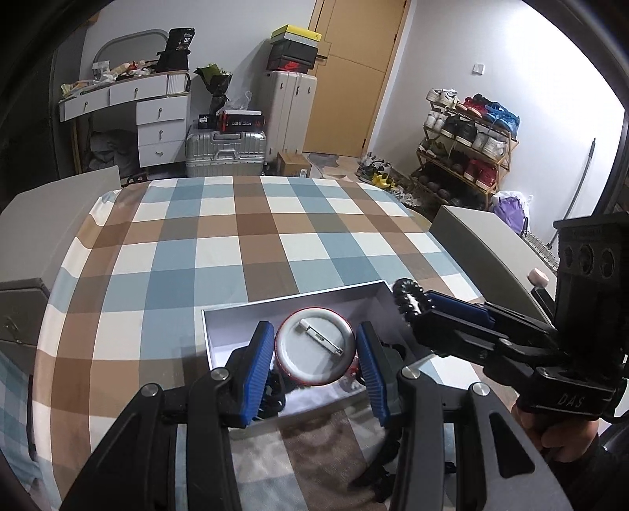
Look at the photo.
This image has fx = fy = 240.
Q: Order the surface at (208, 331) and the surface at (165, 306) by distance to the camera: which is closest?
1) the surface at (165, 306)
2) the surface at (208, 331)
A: 2)
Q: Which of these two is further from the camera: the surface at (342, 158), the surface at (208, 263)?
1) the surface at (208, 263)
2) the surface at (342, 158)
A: 2)
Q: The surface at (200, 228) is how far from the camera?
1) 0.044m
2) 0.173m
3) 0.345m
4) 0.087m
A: 3)
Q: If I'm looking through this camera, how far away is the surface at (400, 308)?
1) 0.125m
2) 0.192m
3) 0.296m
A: 1)
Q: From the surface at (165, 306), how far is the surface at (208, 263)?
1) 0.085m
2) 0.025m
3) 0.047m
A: 1)
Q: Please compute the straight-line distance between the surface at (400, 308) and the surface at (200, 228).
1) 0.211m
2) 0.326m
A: 2)
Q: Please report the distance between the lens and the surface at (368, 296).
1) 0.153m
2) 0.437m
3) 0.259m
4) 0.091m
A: 3)
